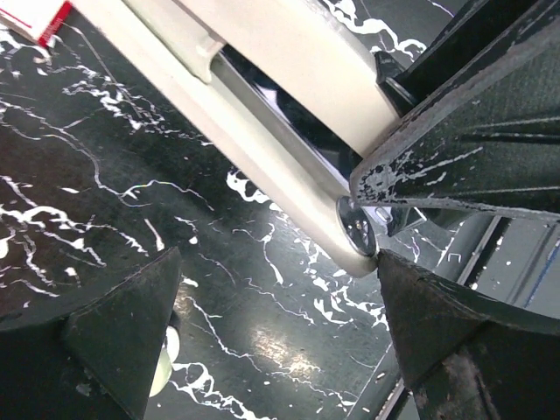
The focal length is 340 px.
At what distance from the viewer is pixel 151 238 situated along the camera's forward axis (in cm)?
26.0

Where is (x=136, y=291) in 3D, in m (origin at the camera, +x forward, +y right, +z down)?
(0.105, -0.045, 0.024)

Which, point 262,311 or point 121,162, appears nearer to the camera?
point 121,162

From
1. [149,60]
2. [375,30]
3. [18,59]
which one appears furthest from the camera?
[375,30]

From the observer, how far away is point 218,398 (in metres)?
0.274

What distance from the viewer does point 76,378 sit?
7.5 cm

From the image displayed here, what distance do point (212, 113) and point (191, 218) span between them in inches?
6.80

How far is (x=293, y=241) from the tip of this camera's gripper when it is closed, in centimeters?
13.5

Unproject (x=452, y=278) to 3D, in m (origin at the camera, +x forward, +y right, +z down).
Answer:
(0.318, 0.161, 0.061)

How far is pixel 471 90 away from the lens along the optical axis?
3.22 inches

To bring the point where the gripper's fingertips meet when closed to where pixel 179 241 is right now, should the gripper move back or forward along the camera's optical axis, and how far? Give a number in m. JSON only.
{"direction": "forward", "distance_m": 0.115}

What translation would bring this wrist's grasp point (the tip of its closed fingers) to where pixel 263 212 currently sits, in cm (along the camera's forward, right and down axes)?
(12.8, -1.2, -2.0)

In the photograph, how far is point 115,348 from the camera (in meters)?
0.092

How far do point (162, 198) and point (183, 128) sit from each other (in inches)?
2.21

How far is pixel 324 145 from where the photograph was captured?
0.117 metres

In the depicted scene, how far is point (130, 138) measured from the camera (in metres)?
0.254

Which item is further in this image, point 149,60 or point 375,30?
point 375,30

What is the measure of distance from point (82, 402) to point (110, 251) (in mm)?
194

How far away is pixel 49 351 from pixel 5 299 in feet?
0.765

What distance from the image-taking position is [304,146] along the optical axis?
0.118 meters

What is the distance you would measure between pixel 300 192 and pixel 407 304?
0.053m

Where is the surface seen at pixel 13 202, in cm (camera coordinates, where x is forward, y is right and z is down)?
(23.9, -19.0, -0.8)

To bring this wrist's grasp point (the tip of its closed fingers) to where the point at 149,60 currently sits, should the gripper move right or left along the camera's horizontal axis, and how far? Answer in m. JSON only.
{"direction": "left", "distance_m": 0.036}

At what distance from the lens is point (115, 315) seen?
9.2cm

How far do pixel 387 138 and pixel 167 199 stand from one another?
0.200 m

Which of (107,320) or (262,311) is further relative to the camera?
(262,311)

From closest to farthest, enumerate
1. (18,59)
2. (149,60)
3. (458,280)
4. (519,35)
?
(519,35), (149,60), (18,59), (458,280)
